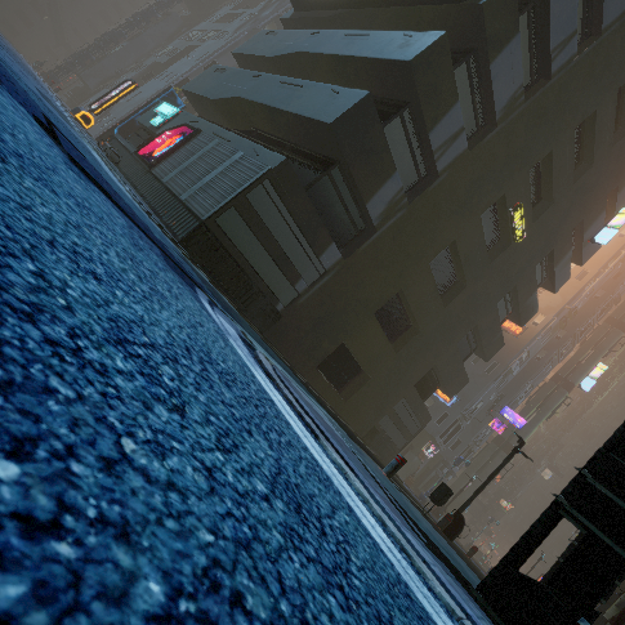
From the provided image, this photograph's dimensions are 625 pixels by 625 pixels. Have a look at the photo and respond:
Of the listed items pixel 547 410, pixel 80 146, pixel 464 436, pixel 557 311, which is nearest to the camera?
pixel 80 146

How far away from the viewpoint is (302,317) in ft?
45.0

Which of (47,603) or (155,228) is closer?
(47,603)

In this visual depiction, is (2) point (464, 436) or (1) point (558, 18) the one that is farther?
(2) point (464, 436)

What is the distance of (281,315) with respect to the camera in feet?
42.9

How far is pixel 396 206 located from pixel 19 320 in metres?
13.6

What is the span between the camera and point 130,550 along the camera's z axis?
610 millimetres

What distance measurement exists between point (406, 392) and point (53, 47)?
88083 mm

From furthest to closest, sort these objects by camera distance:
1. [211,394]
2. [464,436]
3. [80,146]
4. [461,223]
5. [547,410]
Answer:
1. [547,410]
2. [464,436]
3. [461,223]
4. [80,146]
5. [211,394]

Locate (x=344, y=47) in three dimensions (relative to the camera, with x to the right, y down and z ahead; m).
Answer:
(1.16, -9.11, 13.85)

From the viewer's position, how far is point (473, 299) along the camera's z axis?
18832mm

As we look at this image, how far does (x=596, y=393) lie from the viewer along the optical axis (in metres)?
60.7

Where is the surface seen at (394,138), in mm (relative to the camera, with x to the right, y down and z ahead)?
(2660, -5532, 12752)

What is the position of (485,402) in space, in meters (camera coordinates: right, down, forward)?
(14.91, 7.68, 34.35)

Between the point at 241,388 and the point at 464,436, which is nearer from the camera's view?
the point at 241,388

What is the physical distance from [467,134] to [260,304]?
956 centimetres

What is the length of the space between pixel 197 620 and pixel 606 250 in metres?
43.9

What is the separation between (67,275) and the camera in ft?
4.35

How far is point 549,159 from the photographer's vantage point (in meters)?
17.0

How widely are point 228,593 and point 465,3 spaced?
1562cm

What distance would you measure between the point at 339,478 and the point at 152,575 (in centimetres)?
250

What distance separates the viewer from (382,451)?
825 inches

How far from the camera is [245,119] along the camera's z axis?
16145 millimetres
